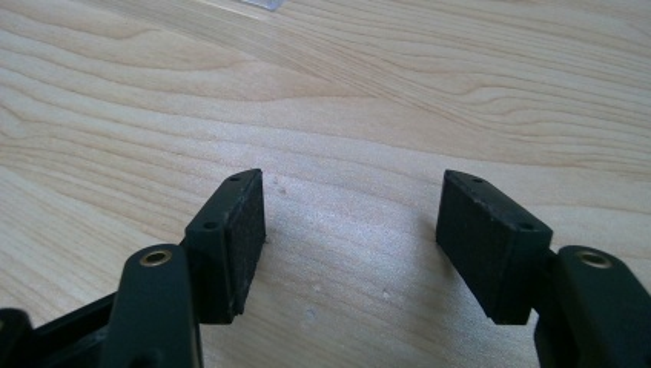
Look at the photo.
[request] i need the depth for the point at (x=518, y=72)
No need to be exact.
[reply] 6 inches
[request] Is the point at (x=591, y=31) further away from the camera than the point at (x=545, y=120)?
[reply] yes
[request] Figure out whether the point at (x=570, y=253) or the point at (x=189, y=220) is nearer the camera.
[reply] the point at (x=570, y=253)
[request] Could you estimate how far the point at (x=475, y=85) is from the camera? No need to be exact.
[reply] 6 inches
